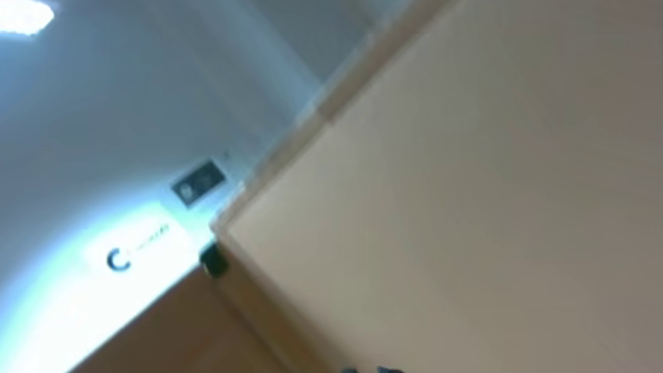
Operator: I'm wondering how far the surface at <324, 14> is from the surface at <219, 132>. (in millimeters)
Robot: roughly 782 mm
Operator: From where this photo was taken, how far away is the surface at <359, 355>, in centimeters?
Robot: roughly 95.6 cm
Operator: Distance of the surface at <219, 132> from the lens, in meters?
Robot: roughly 2.516 m
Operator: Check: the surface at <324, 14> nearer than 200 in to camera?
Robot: yes
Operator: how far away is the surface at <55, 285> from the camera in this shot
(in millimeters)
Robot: roughly 2057 mm
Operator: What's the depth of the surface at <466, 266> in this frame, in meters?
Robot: roughly 0.612 m
